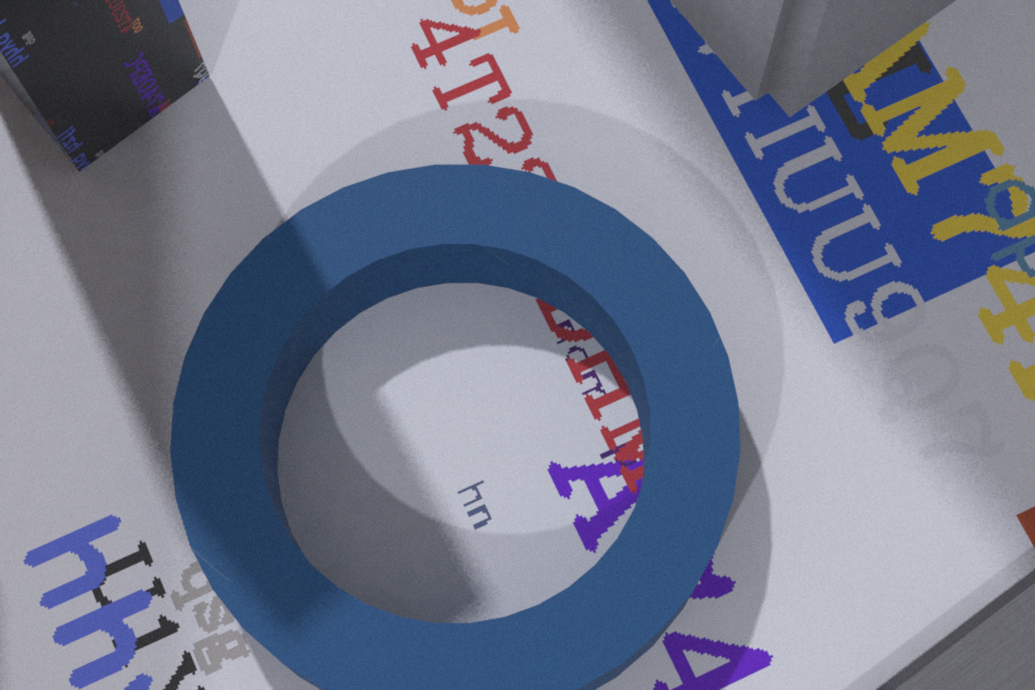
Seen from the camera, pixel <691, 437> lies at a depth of 33.4 centimetres.
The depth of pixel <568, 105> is 38.1 centimetres.
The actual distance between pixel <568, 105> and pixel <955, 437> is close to 11.0 centimetres.
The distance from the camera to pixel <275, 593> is 32.6 centimetres.
